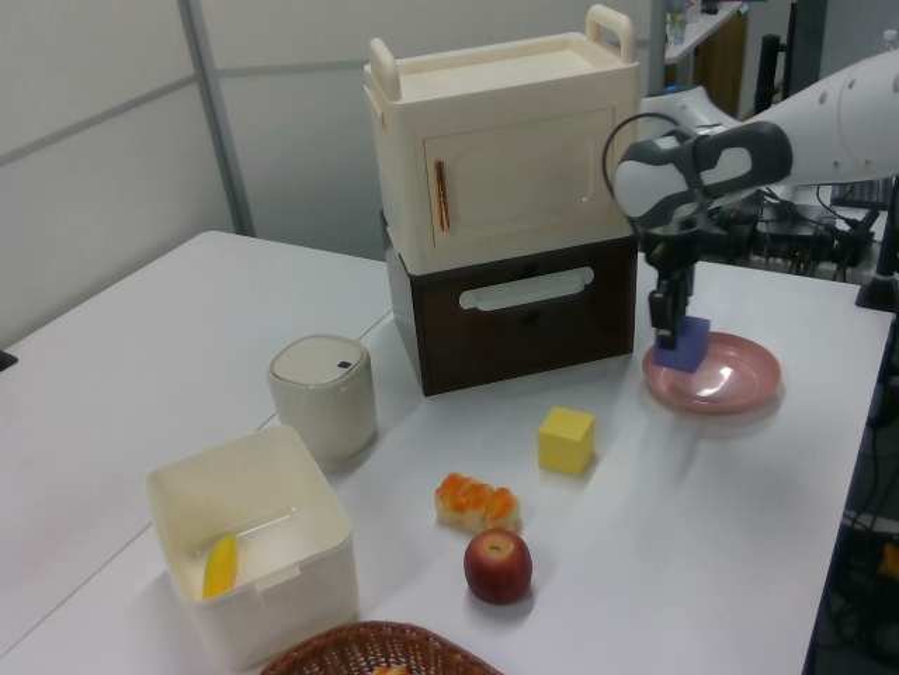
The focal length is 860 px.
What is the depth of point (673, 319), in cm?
118.1
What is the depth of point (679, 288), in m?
1.170
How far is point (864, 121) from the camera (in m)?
0.738
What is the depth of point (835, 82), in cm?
78.3
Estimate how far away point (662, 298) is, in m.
1.139
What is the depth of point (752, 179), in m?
0.844
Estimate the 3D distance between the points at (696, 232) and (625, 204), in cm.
18.4
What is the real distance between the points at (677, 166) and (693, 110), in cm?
14.7
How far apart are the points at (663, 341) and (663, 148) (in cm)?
33.0
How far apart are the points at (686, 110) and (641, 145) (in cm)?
10.0
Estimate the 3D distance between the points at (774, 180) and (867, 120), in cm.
11.4
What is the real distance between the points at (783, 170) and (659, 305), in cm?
34.9
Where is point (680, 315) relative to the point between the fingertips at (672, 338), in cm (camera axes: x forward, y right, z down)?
0.7, 1.4, -3.3
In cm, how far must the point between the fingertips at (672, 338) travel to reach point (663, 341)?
4.3
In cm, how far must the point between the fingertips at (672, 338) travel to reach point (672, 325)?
6.0
